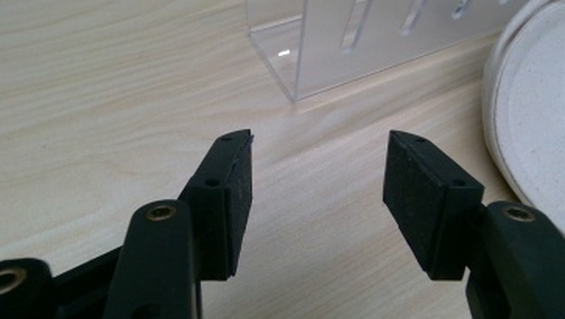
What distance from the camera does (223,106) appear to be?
0.605 feet

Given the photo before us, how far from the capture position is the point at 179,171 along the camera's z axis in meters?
0.16

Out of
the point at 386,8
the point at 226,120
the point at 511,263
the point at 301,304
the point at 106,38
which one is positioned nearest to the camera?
the point at 511,263

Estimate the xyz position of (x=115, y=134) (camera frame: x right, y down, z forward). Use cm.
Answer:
(-8.3, -1.2, 17.1)

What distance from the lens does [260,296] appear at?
5.35 inches

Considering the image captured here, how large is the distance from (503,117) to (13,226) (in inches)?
8.90

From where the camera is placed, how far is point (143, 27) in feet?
0.70

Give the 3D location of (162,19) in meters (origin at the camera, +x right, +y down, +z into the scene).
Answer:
(-0.077, -0.090, 0.218)

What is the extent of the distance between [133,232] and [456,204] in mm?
71

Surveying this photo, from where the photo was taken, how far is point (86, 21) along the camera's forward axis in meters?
0.21

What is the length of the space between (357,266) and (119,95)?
0.15 m

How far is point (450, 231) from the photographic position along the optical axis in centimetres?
7.9

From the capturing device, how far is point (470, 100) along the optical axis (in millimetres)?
199

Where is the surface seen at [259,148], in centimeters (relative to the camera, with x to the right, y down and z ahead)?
(-1.2, -0.6, 17.2)

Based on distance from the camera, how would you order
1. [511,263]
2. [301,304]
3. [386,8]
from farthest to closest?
[386,8] → [301,304] → [511,263]

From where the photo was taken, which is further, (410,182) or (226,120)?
(226,120)

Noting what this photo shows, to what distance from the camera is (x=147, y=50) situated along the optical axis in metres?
0.20

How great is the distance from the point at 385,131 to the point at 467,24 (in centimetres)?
9.4

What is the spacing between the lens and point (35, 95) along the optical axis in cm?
18.0

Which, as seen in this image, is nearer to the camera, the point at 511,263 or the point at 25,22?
the point at 511,263

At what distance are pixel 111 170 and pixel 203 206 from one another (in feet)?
0.34

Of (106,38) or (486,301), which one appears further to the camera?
(106,38)

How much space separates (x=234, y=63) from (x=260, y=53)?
18 millimetres
